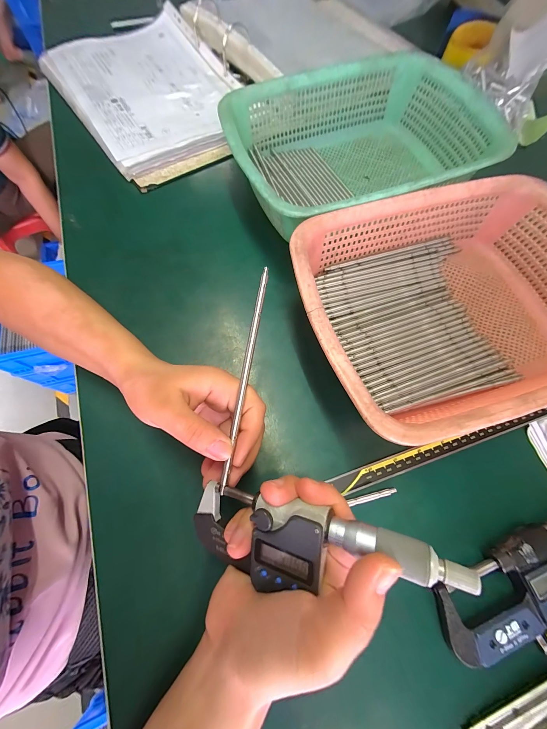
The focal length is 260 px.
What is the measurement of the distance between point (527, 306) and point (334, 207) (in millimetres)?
249

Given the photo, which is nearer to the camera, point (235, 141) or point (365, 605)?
point (365, 605)

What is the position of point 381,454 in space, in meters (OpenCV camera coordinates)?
(0.100, 0.083, 0.245)

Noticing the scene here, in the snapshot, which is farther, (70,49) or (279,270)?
(70,49)

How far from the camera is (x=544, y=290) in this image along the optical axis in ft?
0.975

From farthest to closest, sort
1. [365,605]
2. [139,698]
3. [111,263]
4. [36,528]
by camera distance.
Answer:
[111,263] > [36,528] > [139,698] > [365,605]

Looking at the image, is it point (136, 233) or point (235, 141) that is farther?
point (136, 233)

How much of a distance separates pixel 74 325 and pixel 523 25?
754 mm

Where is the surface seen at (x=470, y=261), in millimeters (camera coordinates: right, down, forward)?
(242, -126, 325)

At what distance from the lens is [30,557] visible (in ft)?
0.770

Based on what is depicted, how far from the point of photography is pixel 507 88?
0.386m

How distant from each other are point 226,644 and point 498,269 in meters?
0.434

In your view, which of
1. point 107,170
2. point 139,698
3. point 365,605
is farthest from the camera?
point 107,170

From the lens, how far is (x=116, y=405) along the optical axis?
246 mm

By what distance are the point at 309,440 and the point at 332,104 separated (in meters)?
0.441

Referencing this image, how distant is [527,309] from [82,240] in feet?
1.709

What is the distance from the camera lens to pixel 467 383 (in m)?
0.255

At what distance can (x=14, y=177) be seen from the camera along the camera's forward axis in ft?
2.569

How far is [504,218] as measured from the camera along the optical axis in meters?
0.299

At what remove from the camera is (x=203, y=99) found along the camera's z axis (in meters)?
0.398

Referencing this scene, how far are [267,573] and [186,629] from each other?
10.2 centimetres

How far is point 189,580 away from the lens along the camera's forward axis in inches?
8.27

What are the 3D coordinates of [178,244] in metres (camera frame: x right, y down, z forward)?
(-0.117, -0.149, 0.327)
